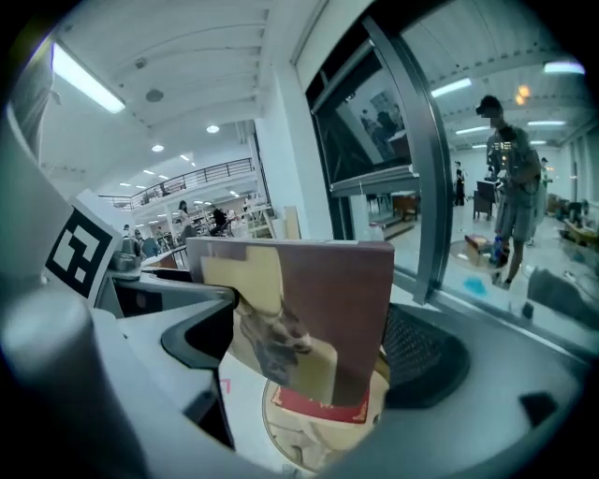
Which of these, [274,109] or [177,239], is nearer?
[274,109]

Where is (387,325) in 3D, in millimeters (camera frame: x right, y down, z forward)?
(52, 56, 72)

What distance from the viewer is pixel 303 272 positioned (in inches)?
3.35

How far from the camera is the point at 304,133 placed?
1.113m

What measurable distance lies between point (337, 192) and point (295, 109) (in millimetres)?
877

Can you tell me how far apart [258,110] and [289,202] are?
1.727 meters

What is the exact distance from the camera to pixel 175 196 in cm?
558.8

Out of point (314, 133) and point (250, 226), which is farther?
point (250, 226)

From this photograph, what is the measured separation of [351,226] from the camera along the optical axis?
143.0 cm

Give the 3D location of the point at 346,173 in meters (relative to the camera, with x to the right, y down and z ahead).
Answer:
(0.338, -0.493, 1.035)

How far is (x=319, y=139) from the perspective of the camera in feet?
3.753

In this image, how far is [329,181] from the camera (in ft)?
4.047

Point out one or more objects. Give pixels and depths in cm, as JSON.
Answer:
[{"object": "book", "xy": [308, 300], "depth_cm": 8.5}]

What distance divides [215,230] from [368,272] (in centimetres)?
404.1

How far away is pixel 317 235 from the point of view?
53.31 inches

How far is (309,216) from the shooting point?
129.0 centimetres

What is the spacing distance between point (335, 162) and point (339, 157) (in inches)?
2.75
